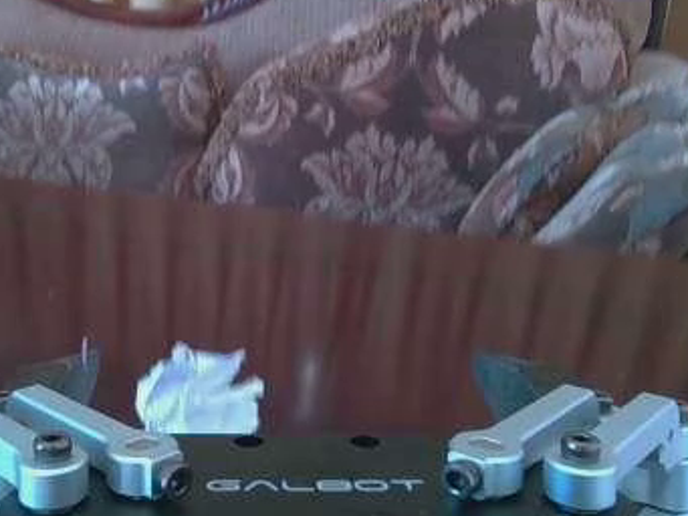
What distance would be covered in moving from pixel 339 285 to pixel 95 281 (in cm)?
14.1

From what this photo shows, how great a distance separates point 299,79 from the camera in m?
1.42

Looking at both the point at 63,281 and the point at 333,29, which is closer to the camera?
the point at 63,281

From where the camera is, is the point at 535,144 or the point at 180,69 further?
the point at 180,69

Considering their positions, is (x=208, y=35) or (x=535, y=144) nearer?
(x=535, y=144)

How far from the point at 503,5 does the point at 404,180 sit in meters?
0.35

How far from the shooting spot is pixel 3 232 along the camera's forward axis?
1.571ft

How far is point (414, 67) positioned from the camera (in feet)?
4.58

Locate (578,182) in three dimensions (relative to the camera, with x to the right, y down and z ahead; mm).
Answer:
(310, -104, 1091)

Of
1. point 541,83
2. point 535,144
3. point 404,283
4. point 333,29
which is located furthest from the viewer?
point 333,29

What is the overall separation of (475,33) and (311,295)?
3.386ft

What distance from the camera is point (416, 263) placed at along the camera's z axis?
50.5cm

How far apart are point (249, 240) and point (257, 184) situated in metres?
0.92

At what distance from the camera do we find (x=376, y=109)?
1.41m

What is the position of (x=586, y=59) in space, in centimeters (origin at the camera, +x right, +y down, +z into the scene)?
(41.0, -34.1, 137.0)

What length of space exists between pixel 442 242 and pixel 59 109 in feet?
3.75

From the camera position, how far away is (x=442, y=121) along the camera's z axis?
1.40 m

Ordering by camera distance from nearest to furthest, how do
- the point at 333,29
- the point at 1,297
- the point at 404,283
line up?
the point at 1,297, the point at 404,283, the point at 333,29

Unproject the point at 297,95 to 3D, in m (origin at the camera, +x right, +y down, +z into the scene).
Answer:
(-0.085, -0.297, 1.421)

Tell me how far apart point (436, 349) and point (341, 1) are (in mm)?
1270

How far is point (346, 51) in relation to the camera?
4.657 feet

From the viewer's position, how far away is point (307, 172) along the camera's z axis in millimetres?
1413

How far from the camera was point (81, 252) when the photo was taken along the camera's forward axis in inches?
18.36
